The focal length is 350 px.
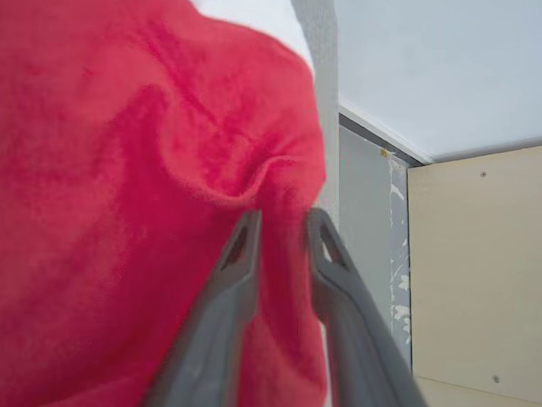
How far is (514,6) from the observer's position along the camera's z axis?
428mm

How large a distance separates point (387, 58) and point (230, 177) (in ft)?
1.68

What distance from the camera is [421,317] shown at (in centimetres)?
75.3

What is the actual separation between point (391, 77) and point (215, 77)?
0.53m

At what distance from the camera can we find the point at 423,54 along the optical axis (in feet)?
1.74

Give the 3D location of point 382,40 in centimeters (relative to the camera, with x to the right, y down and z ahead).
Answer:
(17.0, -24.9, 51.3)

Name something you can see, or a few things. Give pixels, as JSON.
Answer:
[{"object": "garment", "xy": [56, 176]}]

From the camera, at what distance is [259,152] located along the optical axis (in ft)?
0.48

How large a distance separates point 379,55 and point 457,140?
0.37m

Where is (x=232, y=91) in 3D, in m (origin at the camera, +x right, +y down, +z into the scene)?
(-0.016, -0.048, 0.150)

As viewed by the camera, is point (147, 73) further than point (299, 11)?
No

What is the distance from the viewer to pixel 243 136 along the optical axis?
14.7 cm

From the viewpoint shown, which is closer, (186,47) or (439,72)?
(186,47)

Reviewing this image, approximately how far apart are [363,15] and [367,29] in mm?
29

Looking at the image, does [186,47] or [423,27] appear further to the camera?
[423,27]

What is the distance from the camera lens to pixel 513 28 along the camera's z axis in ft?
1.51

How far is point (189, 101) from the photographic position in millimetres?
140

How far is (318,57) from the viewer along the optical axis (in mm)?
220
